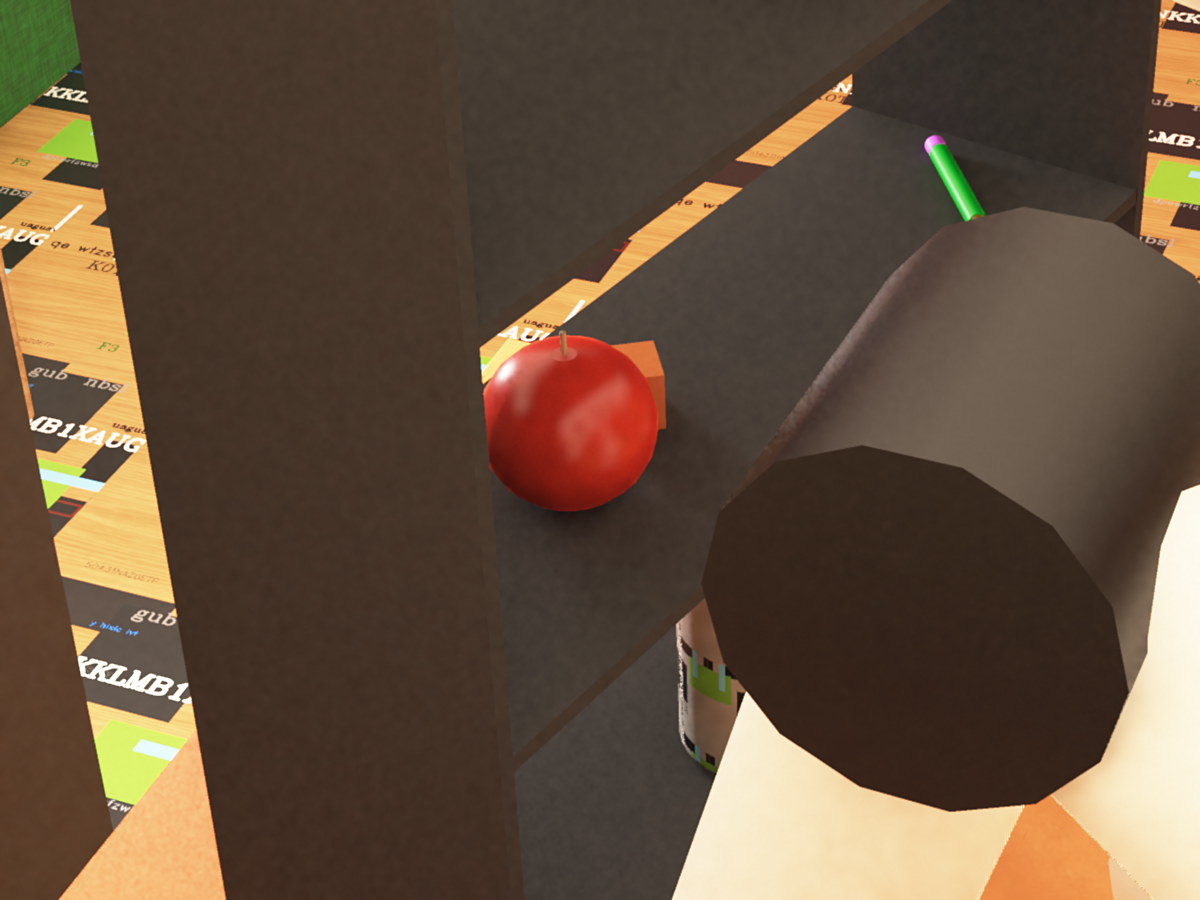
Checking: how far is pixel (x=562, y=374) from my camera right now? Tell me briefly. Along the camera's viewing axis, pixel (x=562, y=374) is 100.8 centimeters out.
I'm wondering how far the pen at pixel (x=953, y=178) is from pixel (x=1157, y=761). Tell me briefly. Taking depth into account, pixel (x=1157, y=761) and the pen at pixel (x=953, y=178) are 71.5 centimeters apart.
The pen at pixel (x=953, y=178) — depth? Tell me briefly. In camera coordinates, the pen at pixel (x=953, y=178) has a depth of 122.9 centimeters.
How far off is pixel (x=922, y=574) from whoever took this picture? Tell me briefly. Relative to the camera, pixel (x=922, y=574) sits at a depth of 54.0 centimeters.
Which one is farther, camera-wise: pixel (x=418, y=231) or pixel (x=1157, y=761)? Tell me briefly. Between pixel (x=418, y=231) and pixel (x=1157, y=761), the one lying at greater depth is pixel (x=418, y=231).
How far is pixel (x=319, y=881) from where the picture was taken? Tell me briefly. Measured from the camera, pixel (x=319, y=881) is 103.5 centimeters away.
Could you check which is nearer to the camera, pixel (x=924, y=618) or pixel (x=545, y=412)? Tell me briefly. The nearer to the camera, of pixel (x=924, y=618) and pixel (x=545, y=412), is pixel (x=924, y=618).
